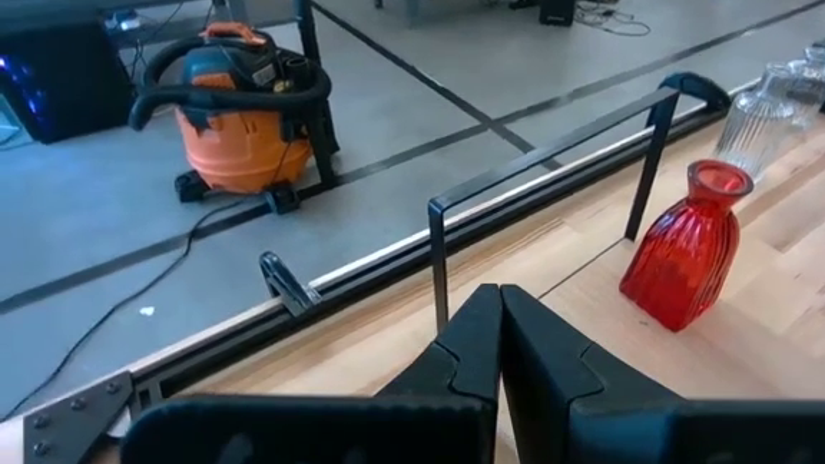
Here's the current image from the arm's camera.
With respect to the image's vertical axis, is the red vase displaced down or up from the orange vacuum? down
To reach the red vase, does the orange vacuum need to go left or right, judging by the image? right
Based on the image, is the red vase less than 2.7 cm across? no
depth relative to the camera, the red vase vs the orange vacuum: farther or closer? closer
